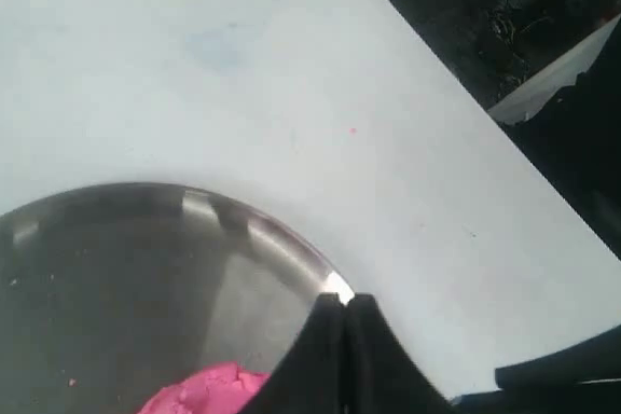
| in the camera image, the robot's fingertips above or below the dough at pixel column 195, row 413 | above |
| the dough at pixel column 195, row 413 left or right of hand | left |
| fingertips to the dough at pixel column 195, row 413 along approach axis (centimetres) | 7.4 |
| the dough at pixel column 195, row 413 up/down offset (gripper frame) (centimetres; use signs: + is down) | 9.1 |
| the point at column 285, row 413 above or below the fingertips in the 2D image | below |
